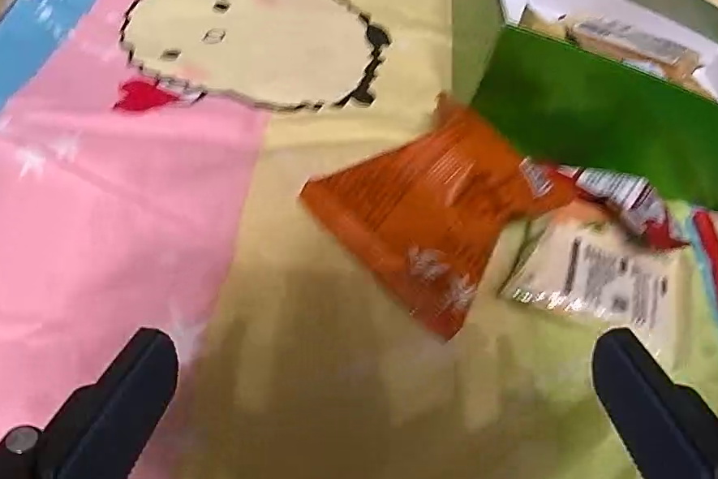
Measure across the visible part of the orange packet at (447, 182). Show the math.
True size: about 7.1 cm
Opposite edges: (371, 269), (494, 129)
Size in the image = sqrt((494 - 371)^2 + (269 - 129)^2) = 186 px
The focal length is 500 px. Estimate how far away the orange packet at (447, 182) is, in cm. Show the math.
Depth = focal length * true size / size in the image = 500 * 7.1 / 186 = 19.1 cm
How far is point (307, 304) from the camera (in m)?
0.173
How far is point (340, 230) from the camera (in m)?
0.188
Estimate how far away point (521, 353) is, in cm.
18.1
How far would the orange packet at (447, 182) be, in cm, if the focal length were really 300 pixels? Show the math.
Depth = focal length * true size / size in the image = 300 * 7.1 / 186 = 11.5 cm
